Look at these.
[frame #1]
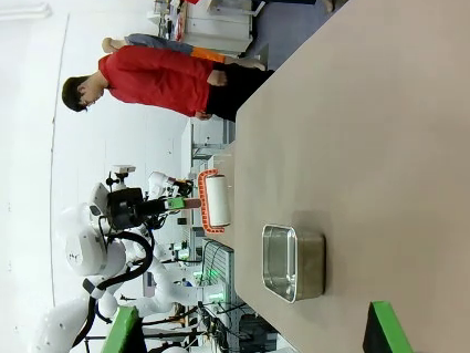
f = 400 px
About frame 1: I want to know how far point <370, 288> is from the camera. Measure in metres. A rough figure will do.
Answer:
The picture puts point <370, 288> at a depth of 0.5 m.
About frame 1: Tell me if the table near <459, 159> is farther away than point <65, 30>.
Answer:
No
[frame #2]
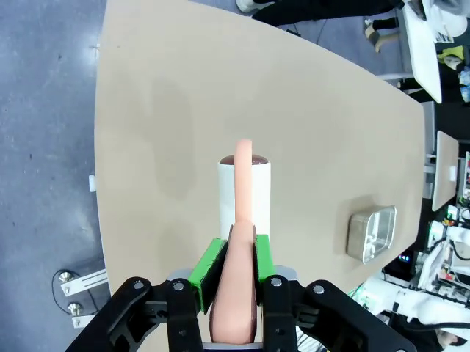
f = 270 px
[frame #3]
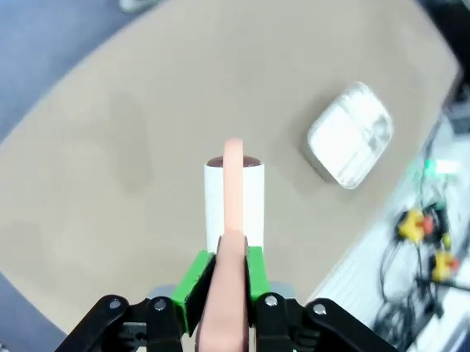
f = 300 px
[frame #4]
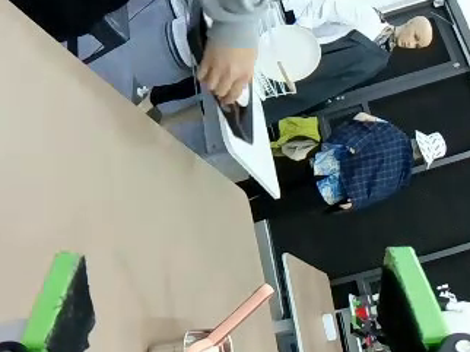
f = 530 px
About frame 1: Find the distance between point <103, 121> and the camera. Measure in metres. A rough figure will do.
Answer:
Point <103, 121> appears at a camera distance of 4.5 m.
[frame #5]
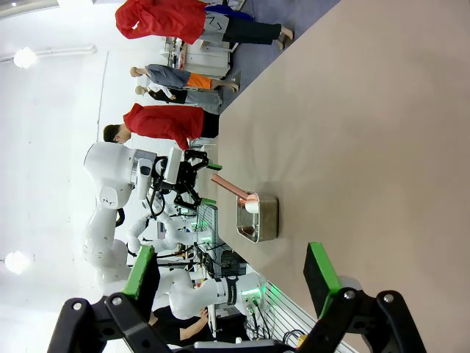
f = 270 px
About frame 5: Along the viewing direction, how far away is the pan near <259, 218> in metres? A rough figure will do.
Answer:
The distance between the camera and the pan near <259, 218> comes out to 0.6 m.
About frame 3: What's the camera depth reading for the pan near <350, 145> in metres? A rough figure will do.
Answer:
By my estimate, the pan near <350, 145> is 0.5 m from the camera.
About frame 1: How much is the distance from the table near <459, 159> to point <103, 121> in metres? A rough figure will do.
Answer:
The distance separating the table near <459, 159> and point <103, 121> is roughly 4.6 m.
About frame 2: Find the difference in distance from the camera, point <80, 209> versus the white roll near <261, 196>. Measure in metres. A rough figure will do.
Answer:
The depth of point <80, 209> exceeds that of the white roll near <261, 196> by 0.8 m.
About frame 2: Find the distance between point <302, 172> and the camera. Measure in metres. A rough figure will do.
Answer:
In camera coordinates, point <302, 172> has a depth of 0.5 m.
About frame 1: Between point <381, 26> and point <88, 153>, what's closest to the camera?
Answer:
Of point <381, 26> and point <88, 153>, the shallower in depth is point <381, 26>.
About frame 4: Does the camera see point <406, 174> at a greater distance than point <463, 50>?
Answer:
No
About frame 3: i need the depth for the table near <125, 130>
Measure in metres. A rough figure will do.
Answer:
The estimated depth of the table near <125, 130> from the camera is 0.5 m.
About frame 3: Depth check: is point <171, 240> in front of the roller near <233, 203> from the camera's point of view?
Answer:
No
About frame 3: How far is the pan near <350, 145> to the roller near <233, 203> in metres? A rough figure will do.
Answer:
The pan near <350, 145> and the roller near <233, 203> sit about 0.4 m from each other.
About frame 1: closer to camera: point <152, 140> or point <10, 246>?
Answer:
For point <152, 140> versus point <10, 246>, closer to the camera is point <10, 246>.
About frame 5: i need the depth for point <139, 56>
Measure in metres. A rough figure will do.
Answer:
The depth of point <139, 56> is 4.4 m.
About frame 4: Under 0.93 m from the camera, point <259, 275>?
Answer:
No
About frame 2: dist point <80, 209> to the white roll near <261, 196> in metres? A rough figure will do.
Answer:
Between point <80, 209> and the white roll near <261, 196>, the distance is 1.0 m.
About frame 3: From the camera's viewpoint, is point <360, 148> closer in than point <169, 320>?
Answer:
No
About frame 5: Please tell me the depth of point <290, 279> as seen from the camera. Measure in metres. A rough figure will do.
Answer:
The range from the camera to point <290, 279> is 0.6 m.
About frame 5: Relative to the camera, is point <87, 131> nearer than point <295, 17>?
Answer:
No
